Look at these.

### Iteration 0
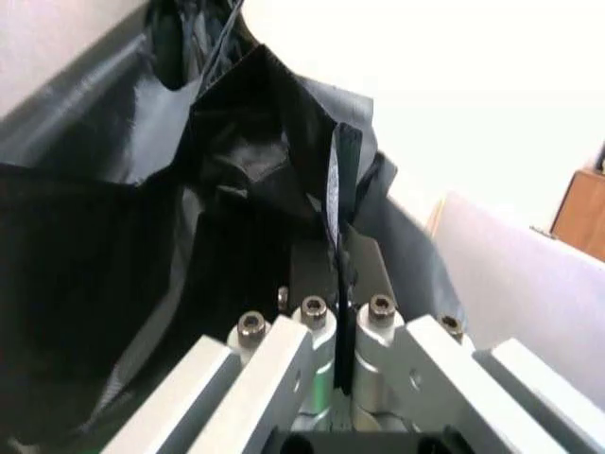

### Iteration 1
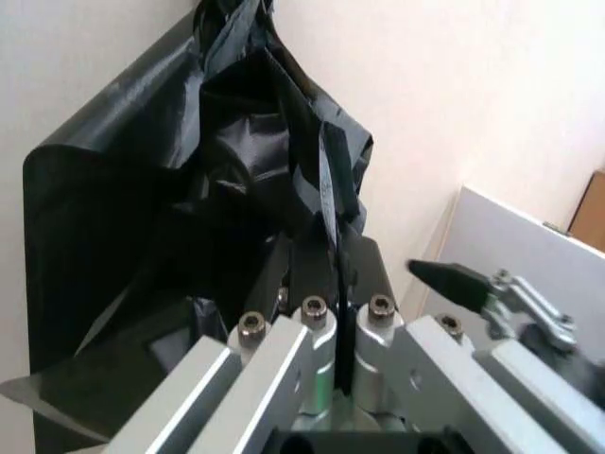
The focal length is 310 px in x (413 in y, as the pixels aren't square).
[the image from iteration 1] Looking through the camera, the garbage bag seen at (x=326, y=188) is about 0.13 m away.
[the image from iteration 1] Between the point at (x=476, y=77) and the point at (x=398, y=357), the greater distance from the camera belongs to the point at (x=476, y=77).
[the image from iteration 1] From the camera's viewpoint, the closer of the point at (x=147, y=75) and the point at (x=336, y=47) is the point at (x=147, y=75).
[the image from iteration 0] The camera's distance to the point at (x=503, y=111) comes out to 0.76 m.
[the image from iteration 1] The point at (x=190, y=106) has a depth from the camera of 0.23 m.
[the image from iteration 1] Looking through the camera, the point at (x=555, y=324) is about 0.19 m away.
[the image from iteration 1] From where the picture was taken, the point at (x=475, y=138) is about 0.68 m away.
